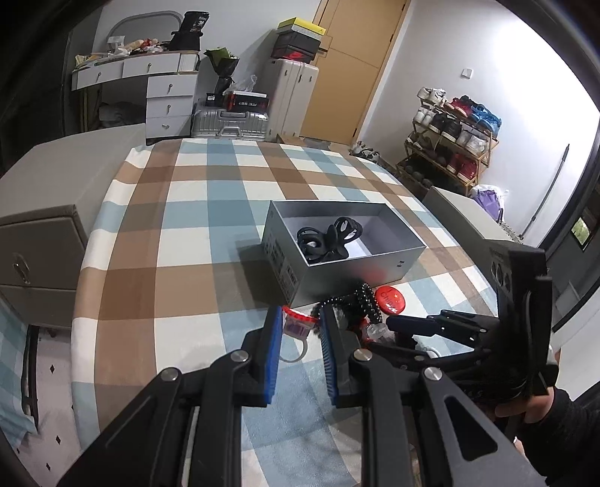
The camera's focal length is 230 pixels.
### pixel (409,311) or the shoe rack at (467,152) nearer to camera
pixel (409,311)

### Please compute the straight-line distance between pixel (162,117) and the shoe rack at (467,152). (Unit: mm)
2039

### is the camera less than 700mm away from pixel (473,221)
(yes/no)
yes

